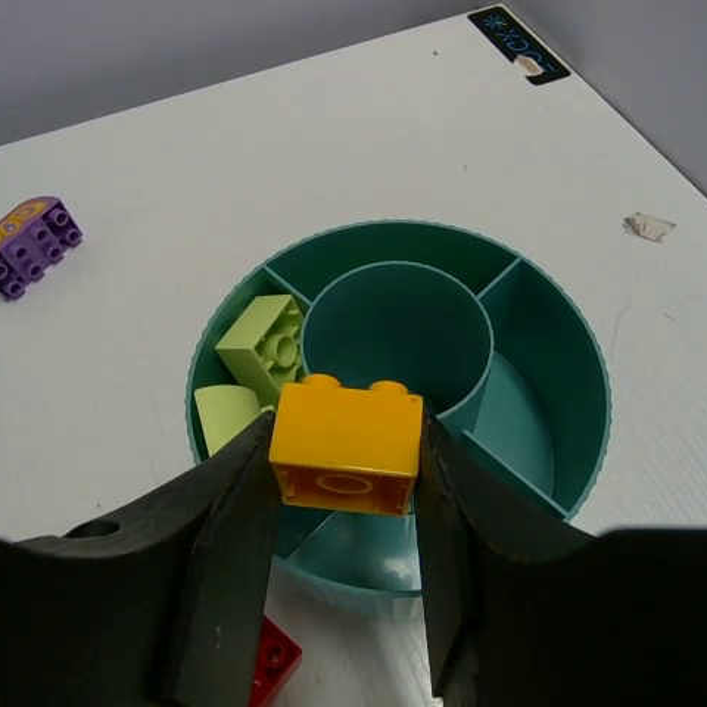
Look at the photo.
(1) Placing cropped thumbnails of the yellow lego seen at column 345, row 442 and the purple brick seen at column 30, row 239 side by side in their original left-to-right order, which would be at the left end, the yellow lego seen at column 345, row 442 or the purple brick seen at column 30, row 239?
Solution: The purple brick
(2) If the purple brick seen at column 30, row 239 were pushed straight toward the yellow lego seen at column 345, row 442, which way would it move from the camera's view, right or left?
Solution: Right
